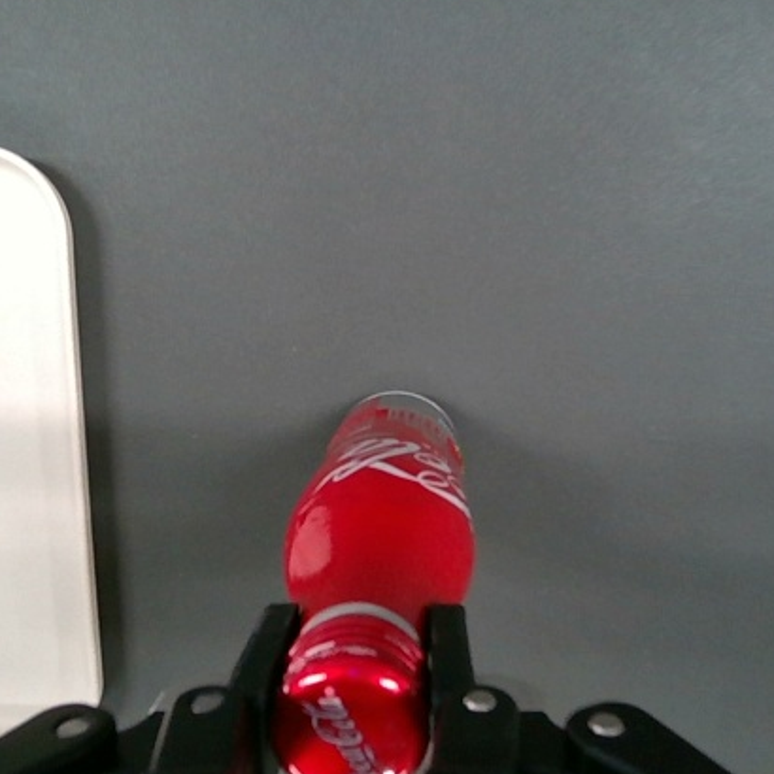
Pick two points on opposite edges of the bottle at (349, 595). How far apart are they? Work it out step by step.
Actual span: about 4.1 cm
Edge pixels: (287, 593), (461, 601)
Apparent span = sqrt((461 - 287)^2 + (601 - 593)^2) = 174 px
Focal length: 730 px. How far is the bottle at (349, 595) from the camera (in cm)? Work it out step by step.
Distance from the camera = focal length * actual span / apparent span = 730 * 4.1 / 174 = 17.2 cm
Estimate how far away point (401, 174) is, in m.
0.29
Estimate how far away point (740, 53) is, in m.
0.29
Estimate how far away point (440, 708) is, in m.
0.11
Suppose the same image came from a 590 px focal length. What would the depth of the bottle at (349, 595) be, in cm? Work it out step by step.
Distance from the camera = focal length * actual span / apparent span = 590 * 4.1 / 174 = 13.9 cm
